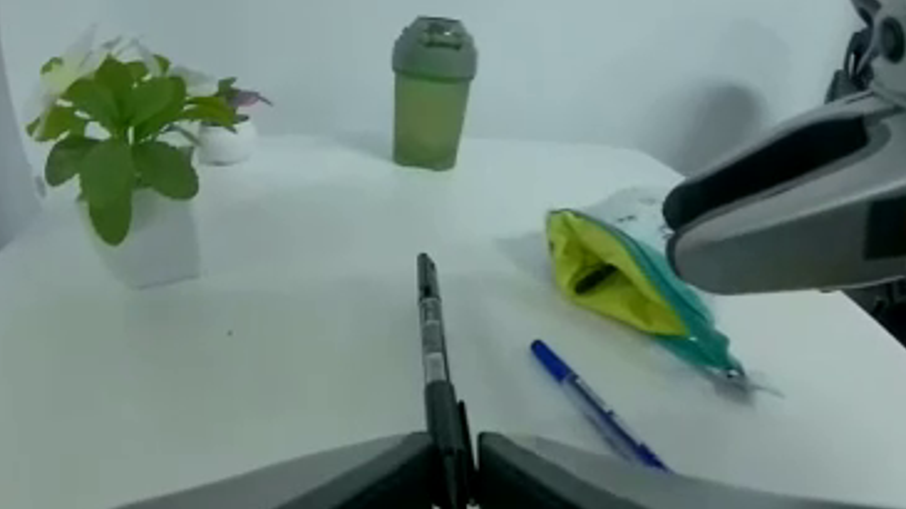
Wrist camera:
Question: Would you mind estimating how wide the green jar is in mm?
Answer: 73

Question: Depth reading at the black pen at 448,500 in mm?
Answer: 97

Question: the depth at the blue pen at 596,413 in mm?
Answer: 163

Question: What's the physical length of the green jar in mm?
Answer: 152

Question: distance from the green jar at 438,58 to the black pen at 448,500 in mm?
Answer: 346

